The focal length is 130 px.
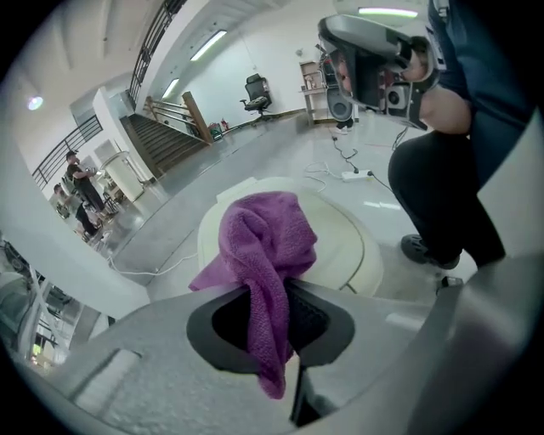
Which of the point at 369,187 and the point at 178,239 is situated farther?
the point at 178,239

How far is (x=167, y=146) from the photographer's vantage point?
90.76 inches

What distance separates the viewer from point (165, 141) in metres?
2.37

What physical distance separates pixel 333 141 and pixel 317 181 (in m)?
0.95

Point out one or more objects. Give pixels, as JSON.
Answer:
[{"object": "purple cloth", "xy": [265, 247]}]

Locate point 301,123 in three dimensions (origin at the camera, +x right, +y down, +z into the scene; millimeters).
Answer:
(576, -1700, 2029)

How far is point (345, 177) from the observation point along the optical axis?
0.79 m

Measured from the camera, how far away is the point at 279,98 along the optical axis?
2.25 m

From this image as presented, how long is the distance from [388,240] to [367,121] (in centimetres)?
283.9

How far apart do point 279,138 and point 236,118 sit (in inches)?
99.77

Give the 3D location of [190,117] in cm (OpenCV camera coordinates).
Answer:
(-185.0, -230.3, 228.1)

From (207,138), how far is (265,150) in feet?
6.96

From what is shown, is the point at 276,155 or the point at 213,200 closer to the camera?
the point at 213,200

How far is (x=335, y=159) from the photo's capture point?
103.2 cm

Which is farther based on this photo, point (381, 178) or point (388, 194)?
point (381, 178)

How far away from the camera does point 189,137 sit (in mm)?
2621

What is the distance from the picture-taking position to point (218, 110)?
307.1 centimetres

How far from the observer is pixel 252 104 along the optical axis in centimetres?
210.7
